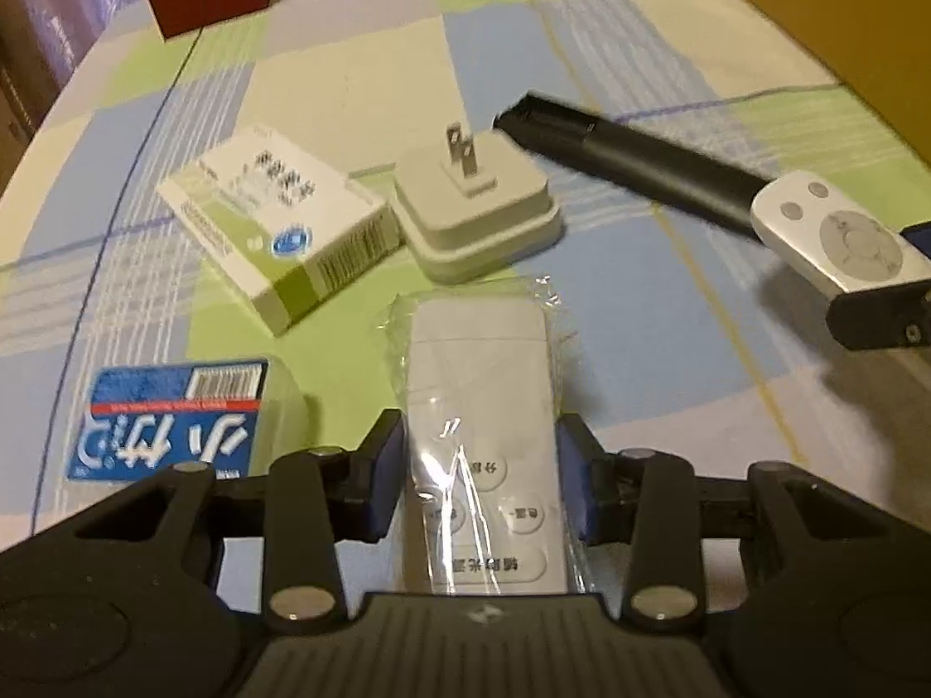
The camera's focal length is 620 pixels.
Prompt: To pick up the white plug adapter, how wide is it across? No need to be exact.
Response: 6 centimeters

Prompt: Compare the plastic-wrapped white remote at (479, 411) with the black remote at (632, 158): which one is closer to the camera?
Response: the plastic-wrapped white remote

Prompt: Find the distance between the cardboard box at (905, 5) and the camera. No need to be exact.
Response: 25 centimeters

Prompt: Depth of the white plug adapter from the viewer? No need to be exact.
Response: 24 centimeters

Prompt: What's the range from the camera to the medicine box at (280, 220)? No need to be exact.
Response: 26 centimeters

